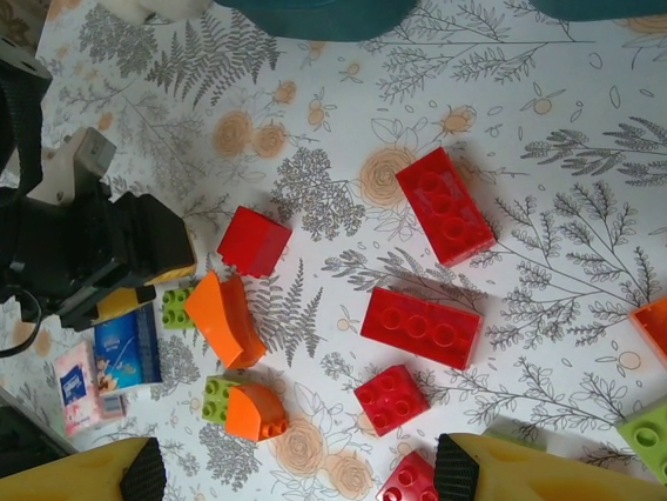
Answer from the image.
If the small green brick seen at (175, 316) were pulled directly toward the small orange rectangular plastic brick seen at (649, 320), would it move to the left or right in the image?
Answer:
right
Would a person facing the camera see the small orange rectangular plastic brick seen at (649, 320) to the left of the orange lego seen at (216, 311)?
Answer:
yes
